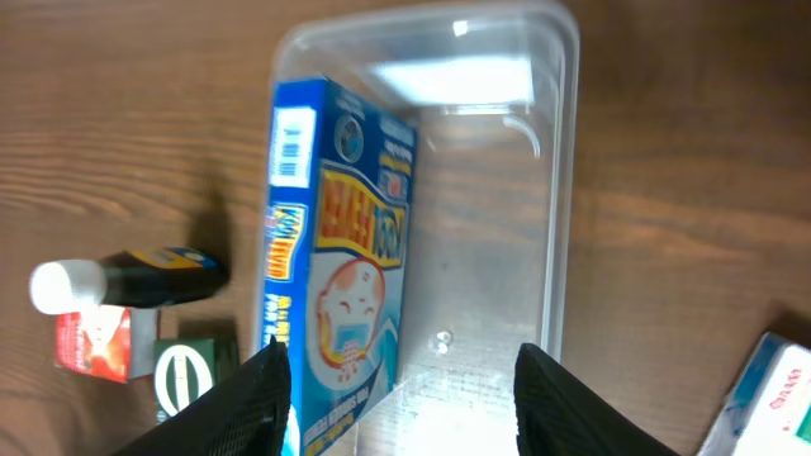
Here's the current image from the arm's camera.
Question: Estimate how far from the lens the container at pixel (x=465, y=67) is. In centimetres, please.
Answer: 19.6 centimetres.

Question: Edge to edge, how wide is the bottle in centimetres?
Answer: 3.6 centimetres.

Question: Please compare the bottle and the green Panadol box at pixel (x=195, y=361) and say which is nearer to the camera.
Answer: The bottle.

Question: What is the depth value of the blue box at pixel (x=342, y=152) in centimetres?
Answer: 18.9 centimetres.

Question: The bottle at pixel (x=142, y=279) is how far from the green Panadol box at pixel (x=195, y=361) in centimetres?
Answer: 7.8 centimetres.

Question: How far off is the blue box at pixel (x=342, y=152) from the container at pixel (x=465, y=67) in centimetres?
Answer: 7.1 centimetres.

